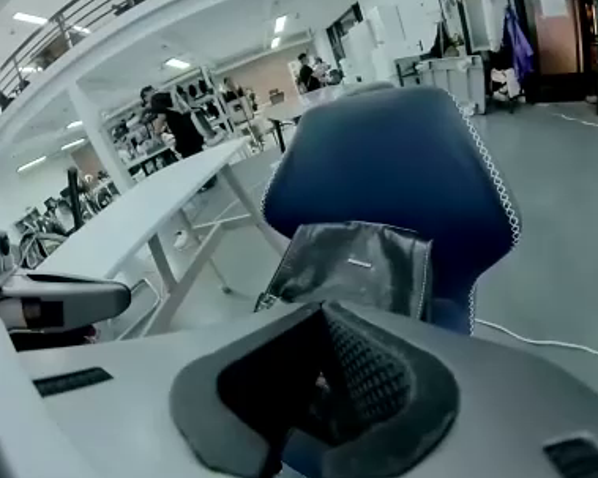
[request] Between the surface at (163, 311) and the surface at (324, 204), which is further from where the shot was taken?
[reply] The surface at (163, 311)
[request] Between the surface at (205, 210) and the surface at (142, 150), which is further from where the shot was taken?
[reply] The surface at (142, 150)
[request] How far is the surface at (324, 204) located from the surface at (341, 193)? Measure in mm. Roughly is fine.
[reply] 43 millimeters
